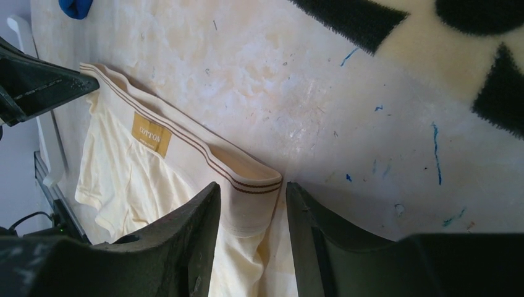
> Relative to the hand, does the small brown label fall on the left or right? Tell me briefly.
Left, as far as I can tell.
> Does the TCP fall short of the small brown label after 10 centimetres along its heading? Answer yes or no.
No.
